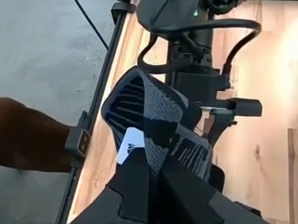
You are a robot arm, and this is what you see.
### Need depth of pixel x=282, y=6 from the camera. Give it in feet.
about 2.3 ft

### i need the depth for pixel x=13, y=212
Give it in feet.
about 4.1 ft

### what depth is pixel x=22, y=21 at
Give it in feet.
about 6.0 ft

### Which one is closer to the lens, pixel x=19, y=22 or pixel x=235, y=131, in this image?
pixel x=235, y=131

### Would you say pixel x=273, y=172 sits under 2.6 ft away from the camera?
yes

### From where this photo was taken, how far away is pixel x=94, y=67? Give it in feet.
about 5.2 ft

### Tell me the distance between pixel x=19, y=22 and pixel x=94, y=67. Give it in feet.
about 2.2 ft

